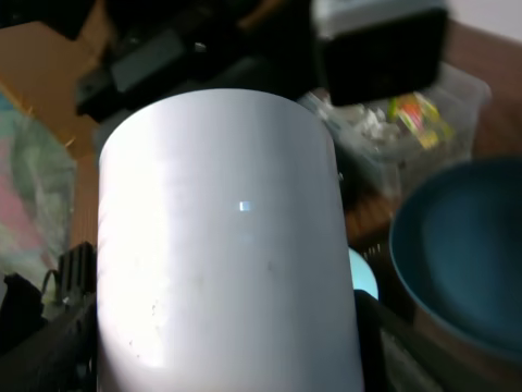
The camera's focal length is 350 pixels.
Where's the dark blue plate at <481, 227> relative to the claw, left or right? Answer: Right, as far as I can tell.
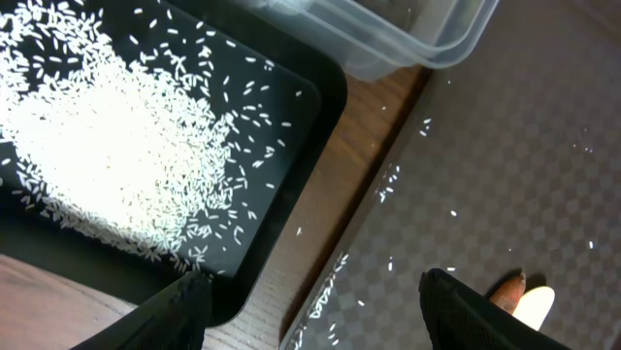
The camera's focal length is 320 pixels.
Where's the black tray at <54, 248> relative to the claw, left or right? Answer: Left, as far as I can tell.
